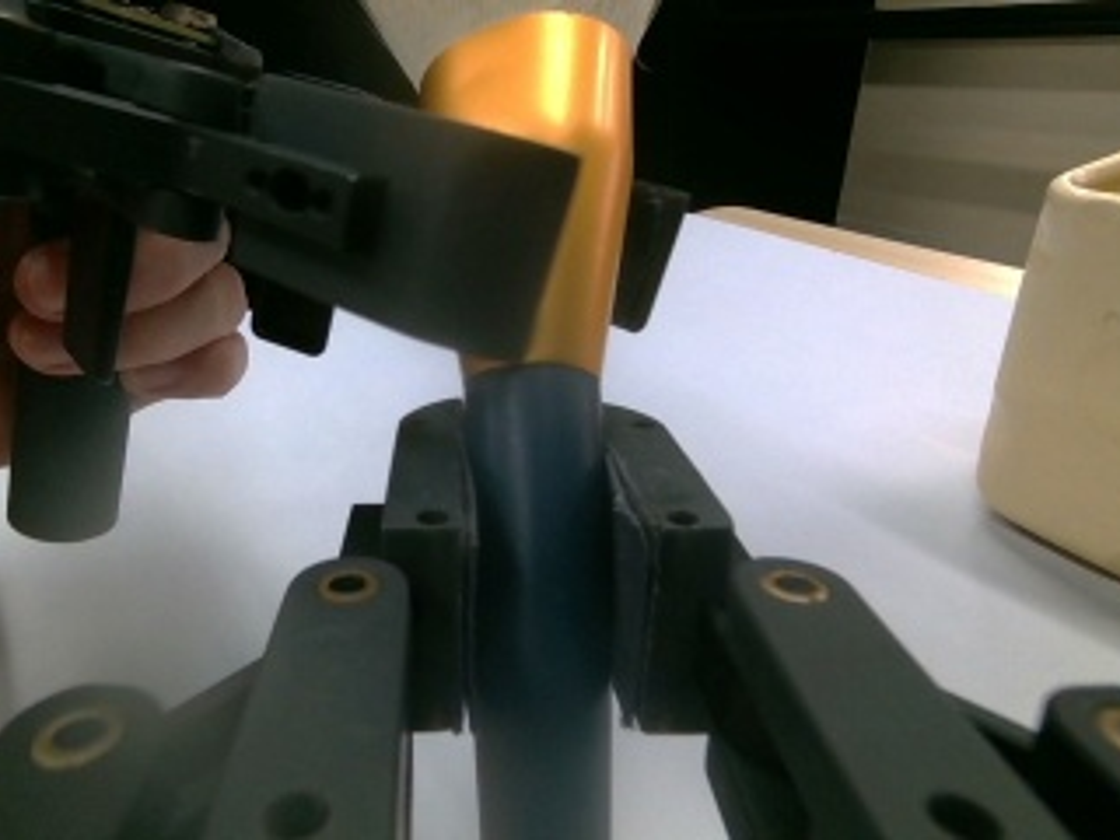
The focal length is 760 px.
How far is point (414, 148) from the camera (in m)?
0.07
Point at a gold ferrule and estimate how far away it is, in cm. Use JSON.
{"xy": [526, 78], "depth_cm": 8.2}
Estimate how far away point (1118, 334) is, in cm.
19.5
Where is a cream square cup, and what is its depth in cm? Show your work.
Location: (1090, 453)
Edges: (1088, 166), (1088, 561)
Apparent size = 561 - 166 = 395 px
Real size ≈ 11.4 cm
Depth = focal length × real size / apparent size = 760 × 11.4 / 395 = 21.9 cm
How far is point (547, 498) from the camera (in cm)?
7.8
